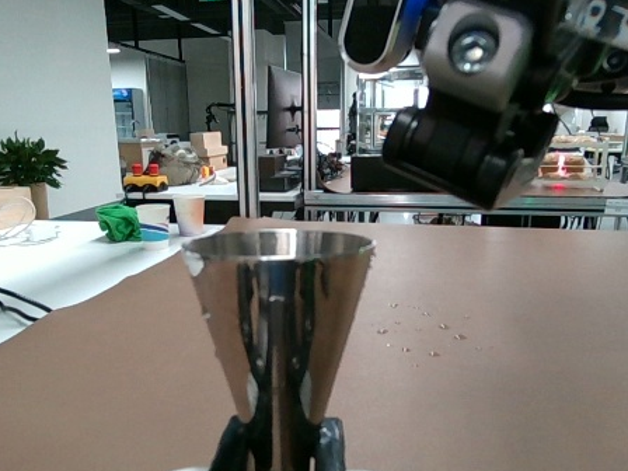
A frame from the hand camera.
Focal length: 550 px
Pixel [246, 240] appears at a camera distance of 0.14 m.
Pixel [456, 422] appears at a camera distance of 0.42 m.
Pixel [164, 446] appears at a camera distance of 0.39 m.
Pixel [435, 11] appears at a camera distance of 0.22 m.
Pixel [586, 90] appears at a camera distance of 0.21 m.
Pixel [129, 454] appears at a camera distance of 0.38 m.
